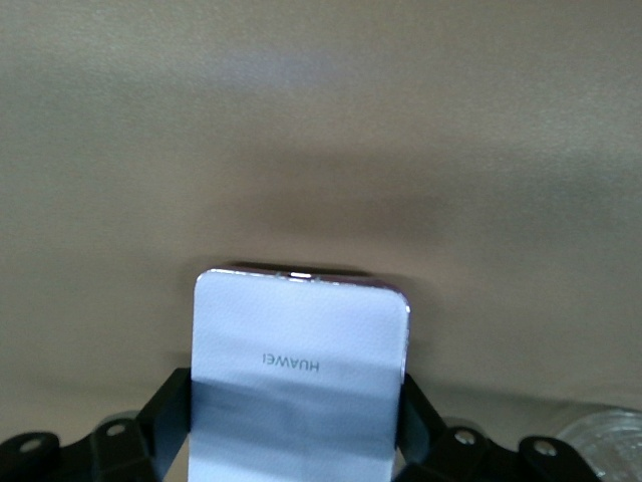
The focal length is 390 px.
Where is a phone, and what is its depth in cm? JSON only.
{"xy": [299, 348], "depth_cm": 13.1}
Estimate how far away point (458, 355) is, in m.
0.154
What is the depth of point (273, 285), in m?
0.130
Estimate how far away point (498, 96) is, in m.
0.126
